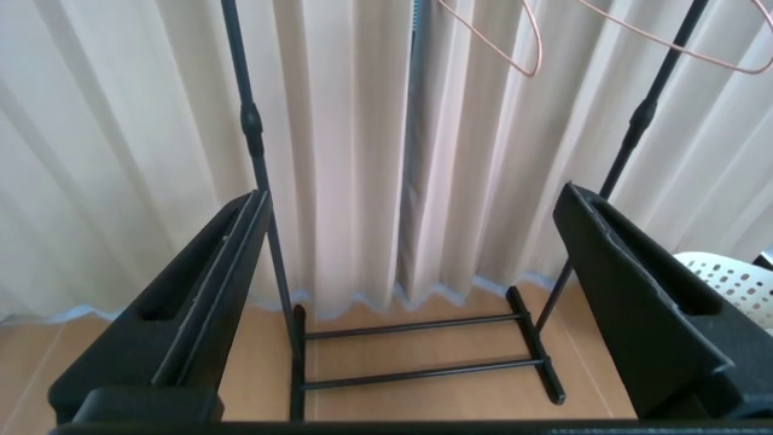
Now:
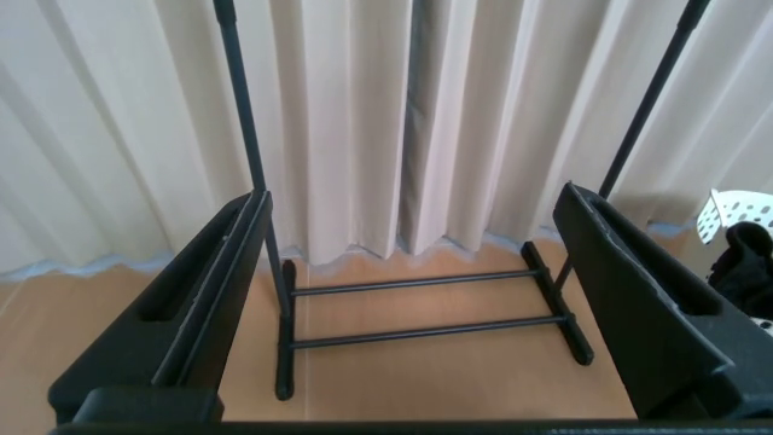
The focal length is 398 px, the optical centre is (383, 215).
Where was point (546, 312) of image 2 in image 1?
[526, 355]
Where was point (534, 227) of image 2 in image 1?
[519, 271]
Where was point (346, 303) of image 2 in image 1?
[350, 347]
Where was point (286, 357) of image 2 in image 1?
[298, 397]
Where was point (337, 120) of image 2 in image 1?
[343, 196]
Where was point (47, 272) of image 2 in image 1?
[84, 316]
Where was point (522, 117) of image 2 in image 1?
[504, 188]
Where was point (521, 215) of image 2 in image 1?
[505, 265]
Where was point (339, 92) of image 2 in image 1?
[345, 175]
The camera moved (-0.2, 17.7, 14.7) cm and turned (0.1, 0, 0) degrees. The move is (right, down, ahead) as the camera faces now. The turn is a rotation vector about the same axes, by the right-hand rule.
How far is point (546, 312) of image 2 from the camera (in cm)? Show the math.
In image 1: (526, 355)
Lens distortion: small
With the camera's turn undone = (526, 355) rotated by (-0.1, 0, 0) degrees = (526, 356)
Disparity in y = 356 - 312 = 44 px
Pixels from centre = 356 - 215 = 141 px
Depth = (focal length × move down - pixels from centre × move ahead) / disparity = (398 × 17.7 - 141 × 14.7) / 44 = (7044.6 - 2072.7) / 44 = 4971.9 / 44 = 113.0 cm
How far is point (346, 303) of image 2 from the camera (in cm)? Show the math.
In image 1: (350, 347)
Lens distortion: small
With the camera's turn undone = (350, 347) rotated by (-0.1, 0, 0) degrees = (350, 348)
Disparity in y = 348 - 303 = 45 px
Pixels from centre = 348 - 215 = 133 px
Depth = (focal length × move down - pixels from centre × move ahead) / disparity = (398 × 17.7 - 133 × 14.7) / 45 = (7044.6 - 1955.1) / 45 = 5089.5 / 45 = 113.1 cm
